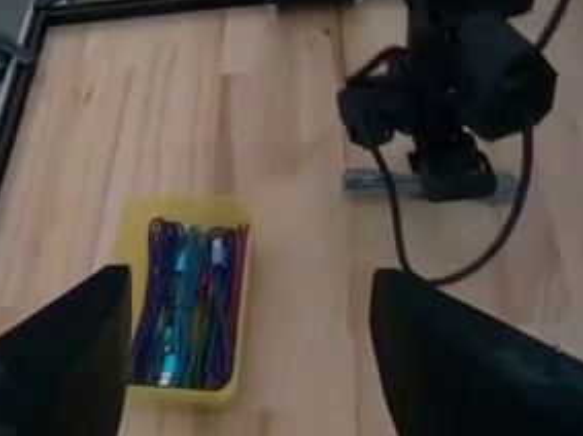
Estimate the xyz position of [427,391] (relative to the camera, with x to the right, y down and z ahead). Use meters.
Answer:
(0.017, 0.022, 0.091)

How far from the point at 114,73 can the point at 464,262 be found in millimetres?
473

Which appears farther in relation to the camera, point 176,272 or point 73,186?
point 73,186

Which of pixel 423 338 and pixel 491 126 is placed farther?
pixel 491 126

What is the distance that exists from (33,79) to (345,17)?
15.91 inches

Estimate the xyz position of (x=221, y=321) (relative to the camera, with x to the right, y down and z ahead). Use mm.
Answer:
(-64, 92, 595)

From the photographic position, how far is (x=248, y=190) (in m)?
0.704

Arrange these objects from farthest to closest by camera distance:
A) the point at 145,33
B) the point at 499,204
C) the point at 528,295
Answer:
the point at 145,33, the point at 499,204, the point at 528,295

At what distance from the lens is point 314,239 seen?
2.188ft

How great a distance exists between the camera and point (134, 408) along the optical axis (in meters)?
0.589

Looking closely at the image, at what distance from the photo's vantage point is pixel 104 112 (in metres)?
0.781

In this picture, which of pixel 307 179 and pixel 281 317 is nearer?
pixel 281 317

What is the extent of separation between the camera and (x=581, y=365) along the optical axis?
0.258ft

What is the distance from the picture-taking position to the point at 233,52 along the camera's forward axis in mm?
817

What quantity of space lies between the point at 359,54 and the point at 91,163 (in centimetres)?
33.9

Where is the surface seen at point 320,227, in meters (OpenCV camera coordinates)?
(0.026, 0.009, 0.675)

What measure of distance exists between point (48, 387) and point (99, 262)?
630 millimetres

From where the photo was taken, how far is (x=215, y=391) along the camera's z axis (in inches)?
22.18

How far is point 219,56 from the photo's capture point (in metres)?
0.814

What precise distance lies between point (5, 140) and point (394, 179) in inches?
17.91

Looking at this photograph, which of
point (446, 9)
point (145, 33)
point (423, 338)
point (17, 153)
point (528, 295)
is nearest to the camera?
point (423, 338)

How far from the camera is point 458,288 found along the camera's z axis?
63.2 cm

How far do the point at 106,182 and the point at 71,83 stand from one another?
175mm
